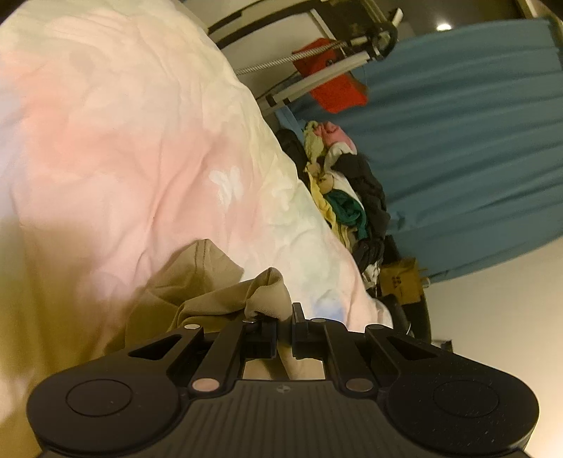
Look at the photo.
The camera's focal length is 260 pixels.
quick q: the point at x=200, y=97 farther from cam than the teal curtain @ x=457, y=140? -> no
Quick sanity check: the point at x=495, y=203 more than 2 ft out from the camera? -> yes
If you measured from the camera, would the point at x=425, y=156 or the point at x=243, y=191 be closer? -> the point at x=243, y=191
What's the distance from my viewpoint to the point at x=384, y=144? No need to be exact. -> approximately 4 ft
Is the point at x=410, y=314 more than 9 ft from where the picture was taken? -> no
how far is it the point at x=243, y=191 to the teal curtain @ x=457, y=140
No need to be exact. -> approximately 5 ft
